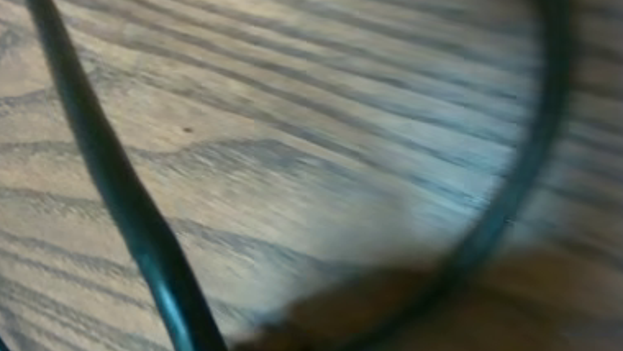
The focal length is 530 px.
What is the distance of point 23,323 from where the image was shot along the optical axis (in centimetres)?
14.4

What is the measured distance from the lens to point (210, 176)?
0.113 metres

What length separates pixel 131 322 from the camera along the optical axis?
4.98 inches

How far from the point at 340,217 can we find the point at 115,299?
0.212 feet

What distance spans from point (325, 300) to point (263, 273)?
14 mm

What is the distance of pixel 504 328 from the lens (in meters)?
0.093

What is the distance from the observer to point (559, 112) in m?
0.087

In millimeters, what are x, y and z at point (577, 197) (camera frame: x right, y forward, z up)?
(41, 87, -4)

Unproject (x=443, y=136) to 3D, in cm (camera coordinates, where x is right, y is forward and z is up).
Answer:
(2.2, 9.4, 0.6)

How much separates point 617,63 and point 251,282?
2.94 inches

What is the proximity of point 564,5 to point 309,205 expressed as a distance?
0.174 ft

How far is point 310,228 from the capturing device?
10.5cm

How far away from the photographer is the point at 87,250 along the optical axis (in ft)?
0.428

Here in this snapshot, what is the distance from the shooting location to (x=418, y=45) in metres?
0.094

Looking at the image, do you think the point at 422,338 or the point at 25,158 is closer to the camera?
the point at 422,338

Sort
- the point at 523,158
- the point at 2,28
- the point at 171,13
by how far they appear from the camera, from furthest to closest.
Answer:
the point at 2,28, the point at 171,13, the point at 523,158

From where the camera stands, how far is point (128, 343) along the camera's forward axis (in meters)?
0.128

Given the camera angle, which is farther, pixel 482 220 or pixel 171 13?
pixel 171 13

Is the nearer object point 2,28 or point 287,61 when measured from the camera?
point 287,61

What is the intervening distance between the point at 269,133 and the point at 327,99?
0.014 m

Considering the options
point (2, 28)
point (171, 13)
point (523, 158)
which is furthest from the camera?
point (2, 28)

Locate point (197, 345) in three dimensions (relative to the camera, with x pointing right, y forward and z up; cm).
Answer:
(-1.5, 6.9, -2.3)
